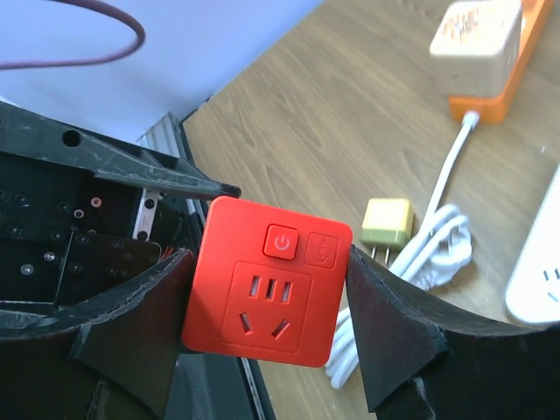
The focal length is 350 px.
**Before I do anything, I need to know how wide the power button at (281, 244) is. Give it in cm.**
1.2

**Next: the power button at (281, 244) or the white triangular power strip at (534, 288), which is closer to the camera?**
power button

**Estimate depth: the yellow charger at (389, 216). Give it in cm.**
32.0

